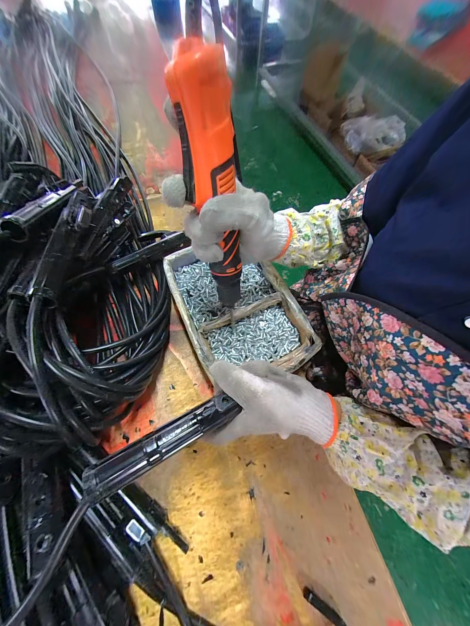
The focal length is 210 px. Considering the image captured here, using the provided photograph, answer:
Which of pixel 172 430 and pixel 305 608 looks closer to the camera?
pixel 172 430

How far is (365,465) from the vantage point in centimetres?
20.9

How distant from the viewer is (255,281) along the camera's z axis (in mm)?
390

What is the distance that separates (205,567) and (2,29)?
1393mm

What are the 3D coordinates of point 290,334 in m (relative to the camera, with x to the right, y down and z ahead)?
(0.092, 0.036, 0.351)

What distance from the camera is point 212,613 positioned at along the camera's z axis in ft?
0.797

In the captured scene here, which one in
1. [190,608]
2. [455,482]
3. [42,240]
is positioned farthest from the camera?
[42,240]

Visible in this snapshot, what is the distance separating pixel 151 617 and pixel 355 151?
7.039 ft

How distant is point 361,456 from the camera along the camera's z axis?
21.2 cm

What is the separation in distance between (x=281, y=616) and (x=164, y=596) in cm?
13.6

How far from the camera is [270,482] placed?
29.2 centimetres

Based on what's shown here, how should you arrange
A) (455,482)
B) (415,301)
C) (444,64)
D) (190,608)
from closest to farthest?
1. (415,301)
2. (455,482)
3. (190,608)
4. (444,64)

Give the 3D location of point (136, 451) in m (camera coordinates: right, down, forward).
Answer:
(-0.092, 0.129, 0.197)

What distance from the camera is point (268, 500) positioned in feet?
0.928

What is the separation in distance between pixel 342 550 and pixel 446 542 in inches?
4.95

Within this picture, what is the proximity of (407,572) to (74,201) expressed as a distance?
1.589 m

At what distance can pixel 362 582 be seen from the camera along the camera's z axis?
0.836 ft

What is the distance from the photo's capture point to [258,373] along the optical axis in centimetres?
24.0

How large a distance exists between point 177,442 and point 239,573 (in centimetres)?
20.5

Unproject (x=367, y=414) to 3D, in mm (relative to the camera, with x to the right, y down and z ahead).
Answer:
(148, 113, 235)

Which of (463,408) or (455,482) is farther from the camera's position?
(455,482)

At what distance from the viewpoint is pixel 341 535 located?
27.2 centimetres
